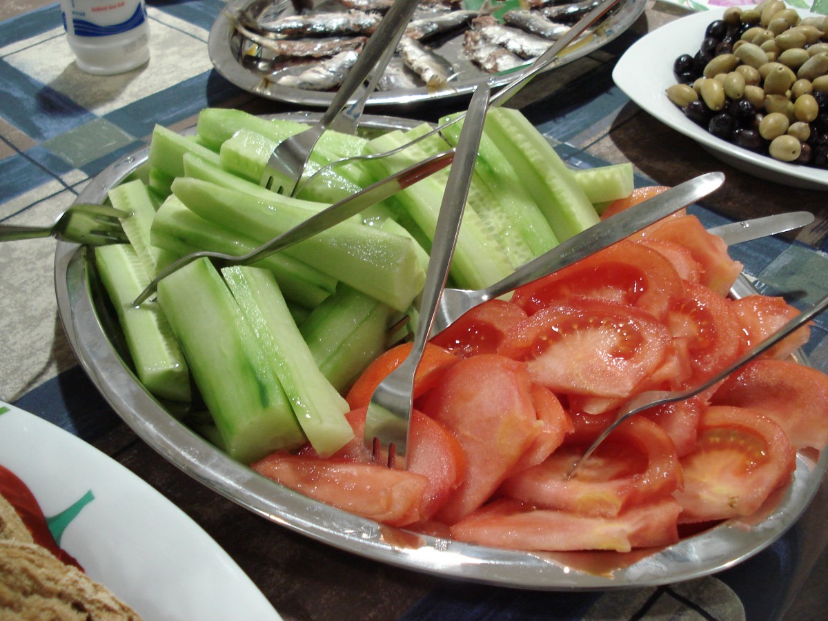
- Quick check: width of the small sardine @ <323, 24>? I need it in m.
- Somewhere near 0.019 metres.
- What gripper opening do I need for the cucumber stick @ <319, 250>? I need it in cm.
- Approximately 2.2 centimetres.
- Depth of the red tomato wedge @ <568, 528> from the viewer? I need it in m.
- I'd estimate 0.290 metres.
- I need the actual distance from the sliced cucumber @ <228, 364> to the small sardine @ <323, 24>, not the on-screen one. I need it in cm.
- ~45.6 centimetres
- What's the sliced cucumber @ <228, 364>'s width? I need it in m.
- Looks like 0.028 metres.
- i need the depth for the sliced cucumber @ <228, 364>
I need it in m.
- It's 0.333 metres away.
